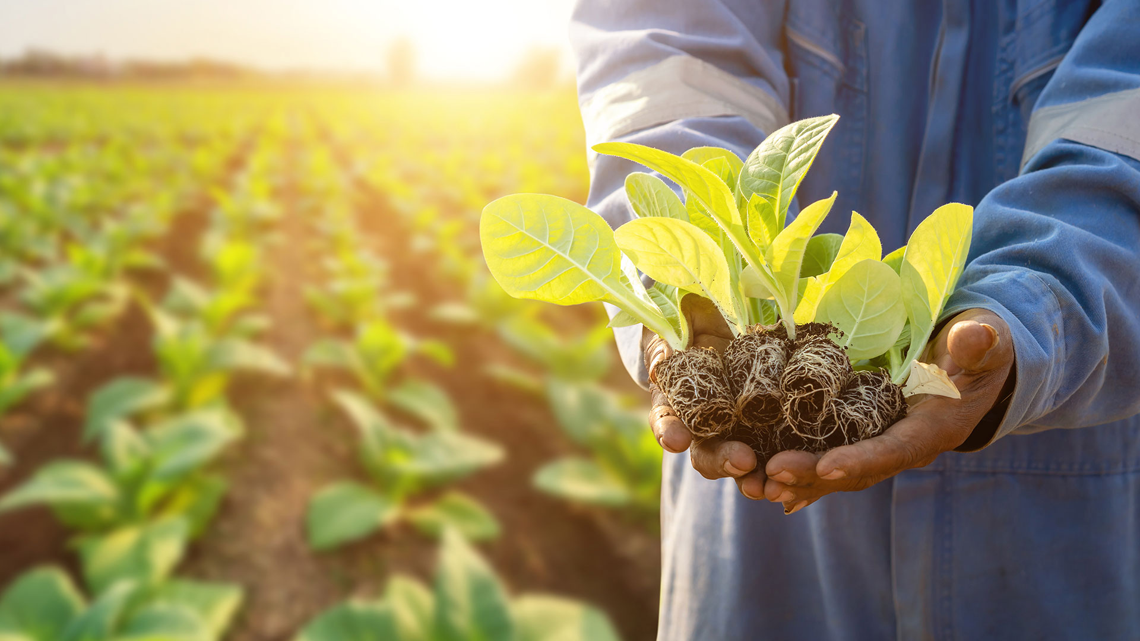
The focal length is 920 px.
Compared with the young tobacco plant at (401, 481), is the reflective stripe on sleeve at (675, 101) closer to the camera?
Yes.

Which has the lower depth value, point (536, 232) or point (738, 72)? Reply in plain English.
Point (536, 232), I think.

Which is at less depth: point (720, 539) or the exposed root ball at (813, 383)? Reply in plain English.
The closer one is the exposed root ball at (813, 383).

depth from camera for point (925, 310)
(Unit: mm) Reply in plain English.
Its depth is about 563 millimetres.

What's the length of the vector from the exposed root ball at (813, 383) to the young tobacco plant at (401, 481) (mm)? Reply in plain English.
The distance is about 1120 millimetres.

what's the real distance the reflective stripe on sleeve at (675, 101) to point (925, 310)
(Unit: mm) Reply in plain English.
Around 263 millimetres.

